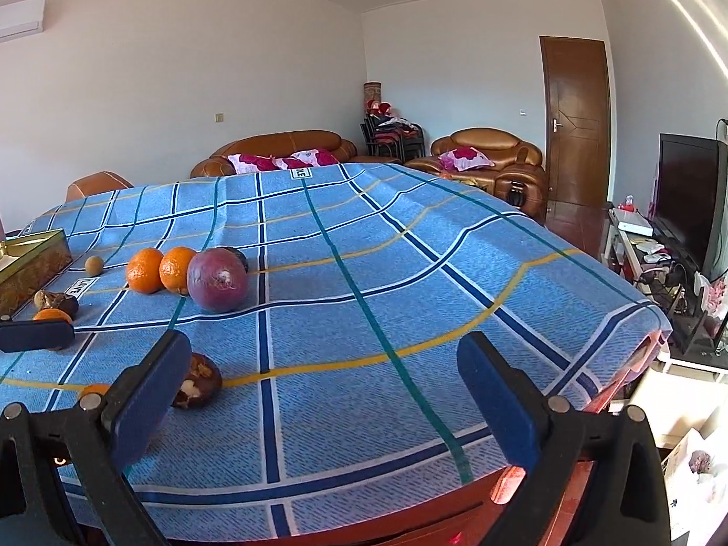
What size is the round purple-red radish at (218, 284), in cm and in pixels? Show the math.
True size ≈ 5.2 cm
Edges: (218, 247), (218, 313)
Size in pixels = 313 - 247 = 66 px
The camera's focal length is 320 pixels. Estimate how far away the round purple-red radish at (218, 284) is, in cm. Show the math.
Depth = focal length · true size / size in pixels = 320 · 5.2 / 66 = 25.2 cm
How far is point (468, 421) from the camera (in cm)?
12.5
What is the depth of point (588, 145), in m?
2.77
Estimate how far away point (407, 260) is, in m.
0.30
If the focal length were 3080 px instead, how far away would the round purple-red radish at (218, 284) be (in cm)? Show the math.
Depth = focal length · true size / size in pixels = 3080 · 5.2 / 66 = 242.7 cm
